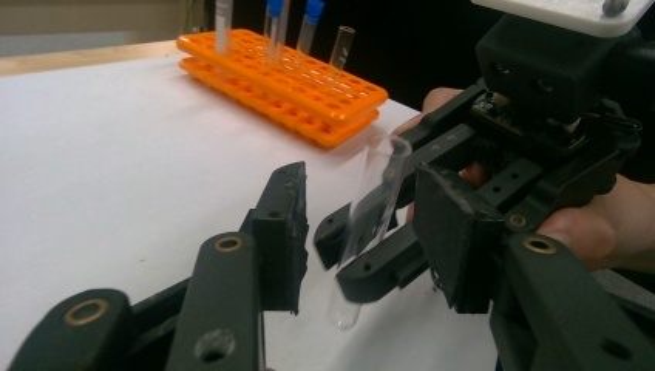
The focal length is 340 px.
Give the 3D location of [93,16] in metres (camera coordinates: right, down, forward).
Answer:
(-0.976, -0.708, 1.389)

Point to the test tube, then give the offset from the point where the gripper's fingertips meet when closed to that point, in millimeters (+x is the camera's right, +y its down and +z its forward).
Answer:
(368, 224), offset (7, 8, 18)

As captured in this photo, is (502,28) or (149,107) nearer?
(502,28)

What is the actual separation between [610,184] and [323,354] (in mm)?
163

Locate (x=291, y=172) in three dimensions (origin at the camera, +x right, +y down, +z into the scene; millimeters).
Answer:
(-11, -4, 107)

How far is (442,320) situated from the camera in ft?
0.74

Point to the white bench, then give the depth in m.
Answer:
[116, 155], 0.280 m

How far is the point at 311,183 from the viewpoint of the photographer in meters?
0.31

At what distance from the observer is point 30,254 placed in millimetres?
195

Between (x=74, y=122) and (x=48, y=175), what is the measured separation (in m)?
0.08

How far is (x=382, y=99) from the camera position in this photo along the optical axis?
39.6cm

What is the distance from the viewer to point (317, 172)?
32.9cm

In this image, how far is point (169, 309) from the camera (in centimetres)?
7.0

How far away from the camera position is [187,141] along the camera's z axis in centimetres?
32.0

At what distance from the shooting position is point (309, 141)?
14.52 inches

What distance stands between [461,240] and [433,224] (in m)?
0.01

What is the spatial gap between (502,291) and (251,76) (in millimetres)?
345

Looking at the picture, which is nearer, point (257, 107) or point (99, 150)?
point (99, 150)

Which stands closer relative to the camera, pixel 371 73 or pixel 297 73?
pixel 297 73
